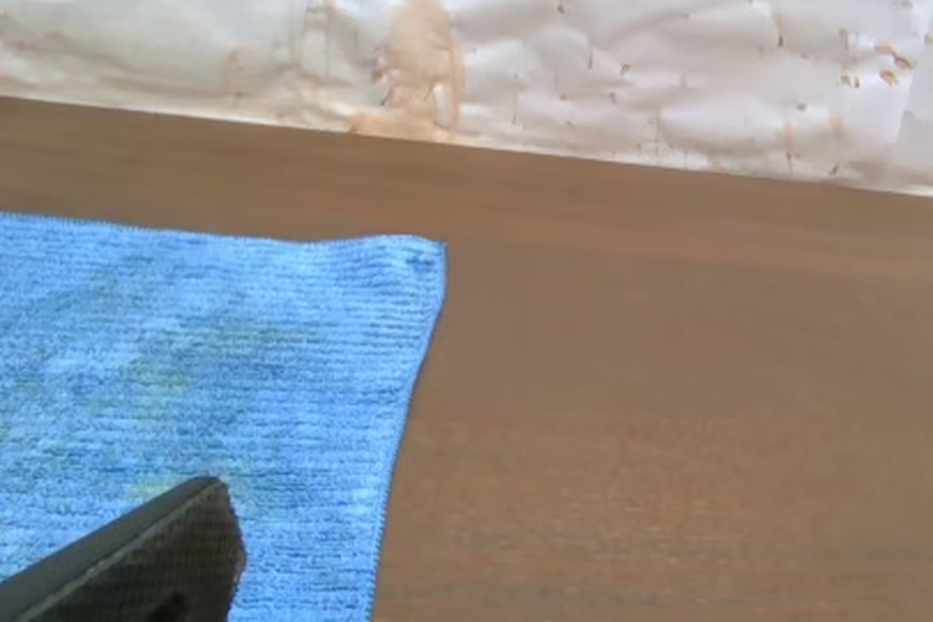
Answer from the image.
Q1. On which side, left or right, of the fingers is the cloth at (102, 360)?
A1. left

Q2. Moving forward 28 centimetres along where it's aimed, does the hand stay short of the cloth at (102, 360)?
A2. nope

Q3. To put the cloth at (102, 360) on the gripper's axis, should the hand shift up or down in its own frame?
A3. down

